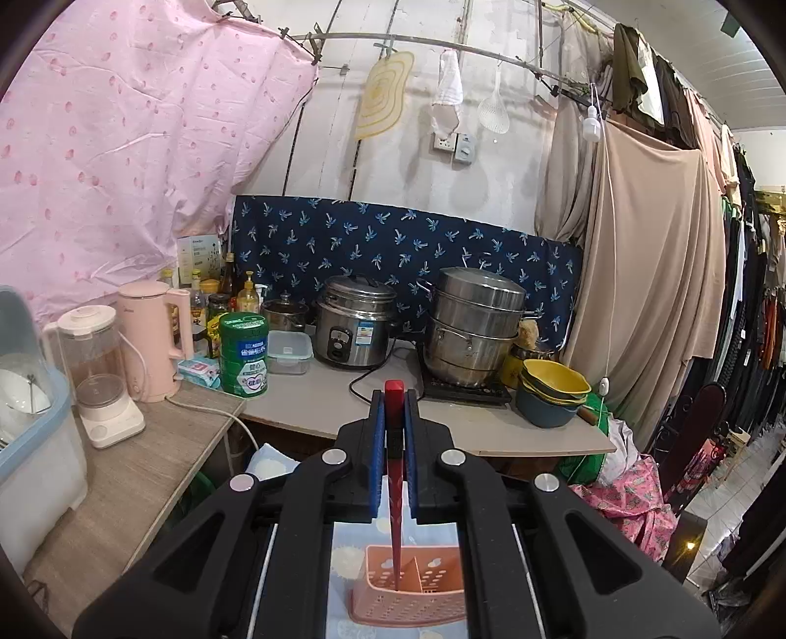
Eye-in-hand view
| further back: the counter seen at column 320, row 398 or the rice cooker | The rice cooker. |
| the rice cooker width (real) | 23 cm. |
